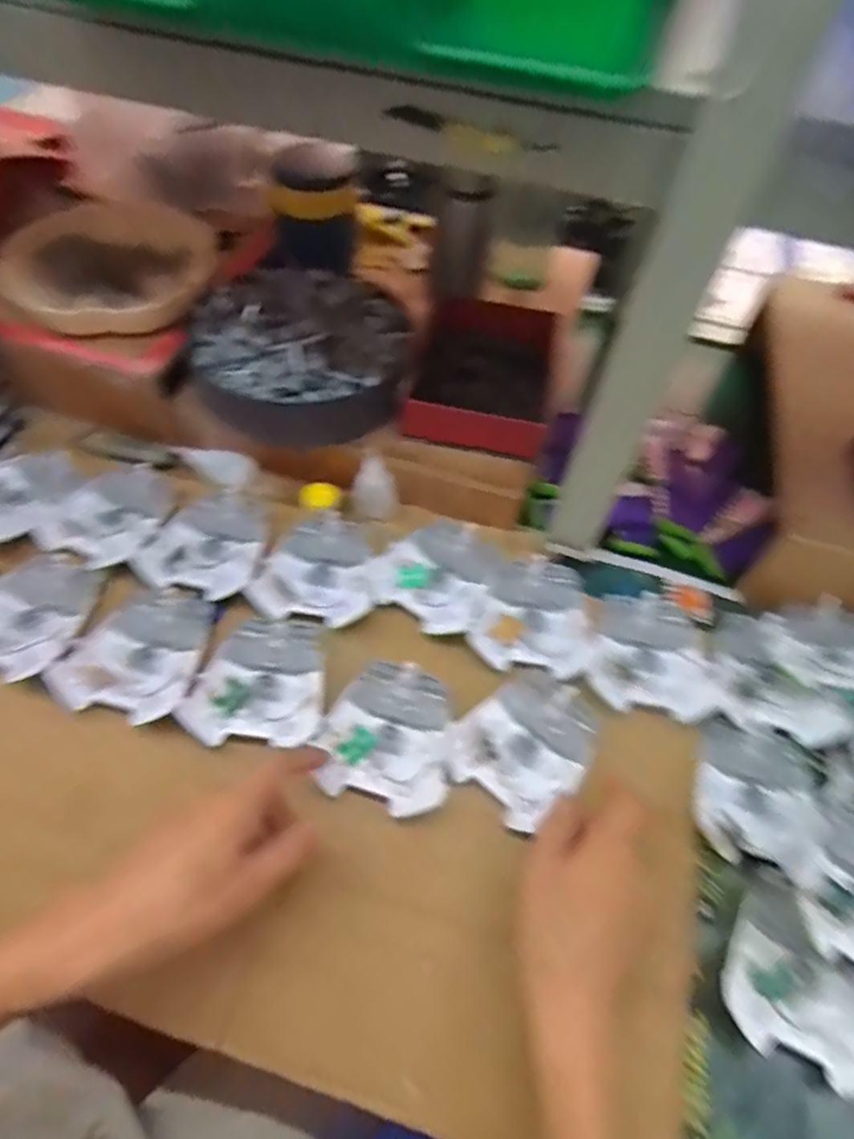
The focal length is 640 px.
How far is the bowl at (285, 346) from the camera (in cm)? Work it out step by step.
Opposite edges: (183, 358), (412, 358)
True size: about 22.4 cm
Size in the image = 412 - 183 = 229 px
Distance = focal length * true size / size in the image = 640 * 22.4 / 229 = 62.6 cm
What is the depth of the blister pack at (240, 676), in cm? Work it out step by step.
Opposite edges: (173, 712), (323, 711)
True size: about 11.7 cm
Size in the image = sqrt((323 - 173)^2 + (712 - 711)^2) = 150 px
Distance = focal length * true size / size in the image = 640 * 11.7 / 150 = 49.9 cm
